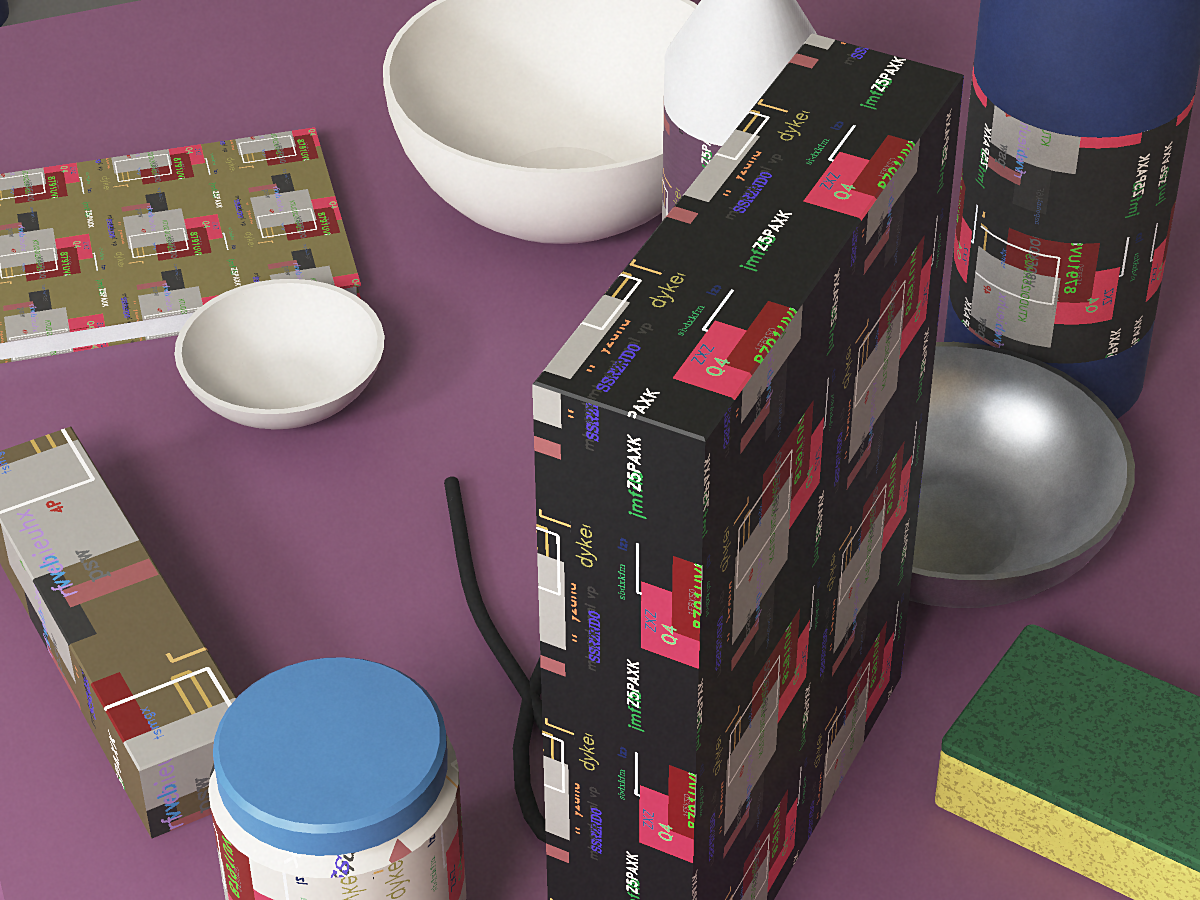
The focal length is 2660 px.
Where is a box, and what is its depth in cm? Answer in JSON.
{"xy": [742, 488], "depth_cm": 75.8}
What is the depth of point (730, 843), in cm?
86.9
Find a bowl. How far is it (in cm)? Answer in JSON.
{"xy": [280, 352], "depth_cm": 116.8}
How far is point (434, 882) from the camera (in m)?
0.866
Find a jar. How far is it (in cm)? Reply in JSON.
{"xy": [337, 788], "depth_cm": 83.9}
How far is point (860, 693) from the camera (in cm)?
97.4
